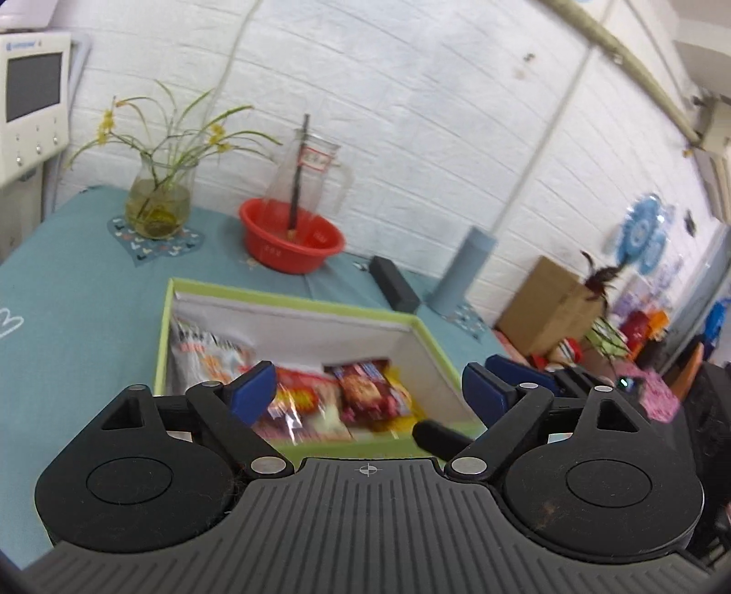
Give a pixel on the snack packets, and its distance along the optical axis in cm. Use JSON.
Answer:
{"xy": [360, 393], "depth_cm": 31.3}

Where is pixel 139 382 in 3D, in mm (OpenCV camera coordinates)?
(-218, 90, 257)

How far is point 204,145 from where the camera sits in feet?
1.413

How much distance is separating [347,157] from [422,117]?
0.554 feet

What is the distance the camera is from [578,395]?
0.185 meters

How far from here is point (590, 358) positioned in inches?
34.44

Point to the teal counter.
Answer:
[68,293]

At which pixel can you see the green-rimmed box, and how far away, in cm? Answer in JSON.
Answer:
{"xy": [293, 307], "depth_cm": 33.4}

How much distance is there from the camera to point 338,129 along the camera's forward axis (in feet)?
1.908

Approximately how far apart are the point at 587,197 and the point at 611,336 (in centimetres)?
52.5

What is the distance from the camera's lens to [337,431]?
25.1 cm

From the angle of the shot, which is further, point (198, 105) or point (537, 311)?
point (537, 311)

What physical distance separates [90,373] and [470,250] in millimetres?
621

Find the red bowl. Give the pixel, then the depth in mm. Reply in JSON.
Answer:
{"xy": [292, 248], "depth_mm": 492}

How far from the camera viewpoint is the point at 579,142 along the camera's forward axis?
2.375 ft

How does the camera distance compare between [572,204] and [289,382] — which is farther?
[572,204]

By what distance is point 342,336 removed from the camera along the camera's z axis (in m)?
0.385

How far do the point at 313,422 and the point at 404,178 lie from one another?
54.7 cm

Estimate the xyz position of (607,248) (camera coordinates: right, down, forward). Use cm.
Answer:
(83.5, -13.4, 99.5)

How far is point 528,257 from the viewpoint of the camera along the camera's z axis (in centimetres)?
90.0

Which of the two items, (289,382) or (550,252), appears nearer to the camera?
(289,382)
